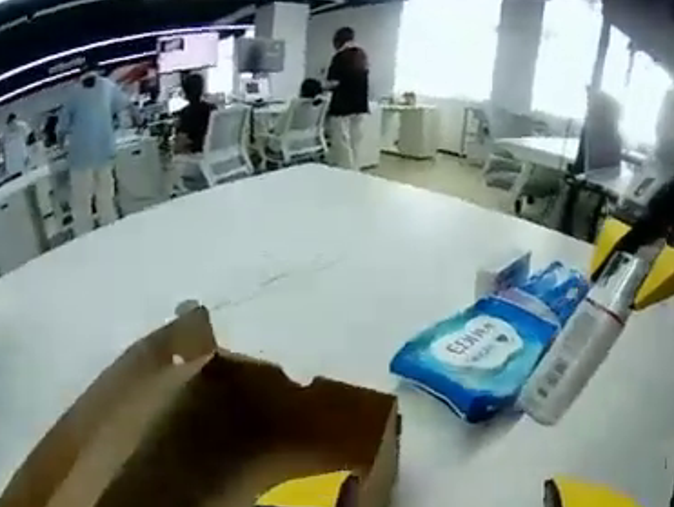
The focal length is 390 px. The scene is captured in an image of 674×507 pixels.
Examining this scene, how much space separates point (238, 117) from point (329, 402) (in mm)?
2755

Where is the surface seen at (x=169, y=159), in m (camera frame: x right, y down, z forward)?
(-1.328, -0.736, 2.715)

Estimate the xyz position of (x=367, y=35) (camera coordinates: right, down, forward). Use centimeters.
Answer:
(21.5, -310.2, 485.3)

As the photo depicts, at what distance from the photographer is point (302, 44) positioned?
5448 millimetres

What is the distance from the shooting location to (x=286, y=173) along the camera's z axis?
1.174m

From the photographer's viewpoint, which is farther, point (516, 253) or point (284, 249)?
point (284, 249)

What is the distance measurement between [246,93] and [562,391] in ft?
12.344

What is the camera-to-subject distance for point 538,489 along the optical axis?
23.5 centimetres

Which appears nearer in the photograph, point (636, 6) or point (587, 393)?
point (587, 393)

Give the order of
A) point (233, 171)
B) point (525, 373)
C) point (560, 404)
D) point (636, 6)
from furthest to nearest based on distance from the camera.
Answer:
1. point (233, 171)
2. point (636, 6)
3. point (525, 373)
4. point (560, 404)

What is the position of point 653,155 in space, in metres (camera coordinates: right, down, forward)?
(0.232, -0.087, 0.214)

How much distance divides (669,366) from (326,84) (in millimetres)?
3324

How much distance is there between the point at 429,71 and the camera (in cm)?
448.7

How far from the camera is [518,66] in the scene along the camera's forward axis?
376.3cm

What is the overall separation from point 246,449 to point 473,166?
443.6 cm

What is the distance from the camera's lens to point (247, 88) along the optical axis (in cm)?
342.1

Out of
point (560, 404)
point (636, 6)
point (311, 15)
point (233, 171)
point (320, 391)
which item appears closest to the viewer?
point (560, 404)

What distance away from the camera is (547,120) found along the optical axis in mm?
3710

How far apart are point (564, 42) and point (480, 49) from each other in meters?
1.027

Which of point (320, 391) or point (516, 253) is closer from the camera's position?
point (320, 391)

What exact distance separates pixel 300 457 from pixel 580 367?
0.769 ft

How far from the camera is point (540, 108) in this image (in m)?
3.735

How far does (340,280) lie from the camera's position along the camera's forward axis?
569 mm
